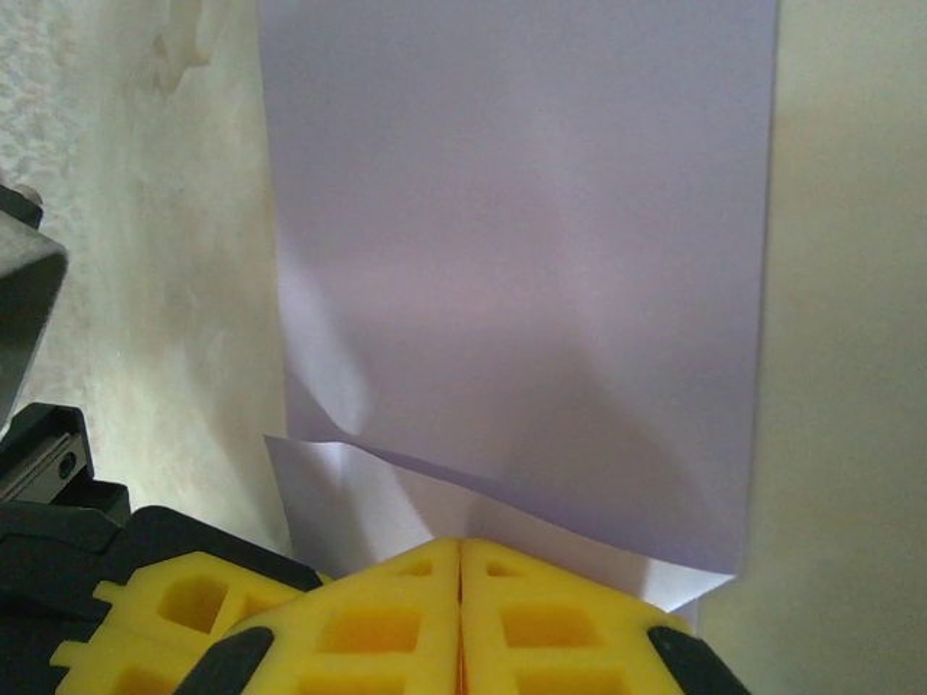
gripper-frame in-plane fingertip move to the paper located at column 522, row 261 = Right: 0.008 metres and up: 0.048 metres.
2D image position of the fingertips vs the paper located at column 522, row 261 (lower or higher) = Lower.
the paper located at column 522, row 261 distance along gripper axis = 0.015 metres.
